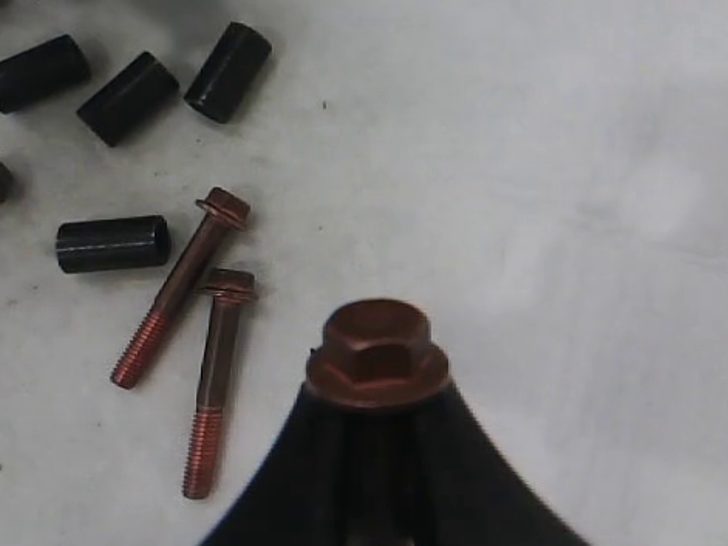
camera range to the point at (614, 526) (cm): 25.2
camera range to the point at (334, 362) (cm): 10.6
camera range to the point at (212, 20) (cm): 26.9
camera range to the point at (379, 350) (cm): 10.2
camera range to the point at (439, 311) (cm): 25.9
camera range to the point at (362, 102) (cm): 26.6
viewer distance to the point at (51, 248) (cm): 26.4
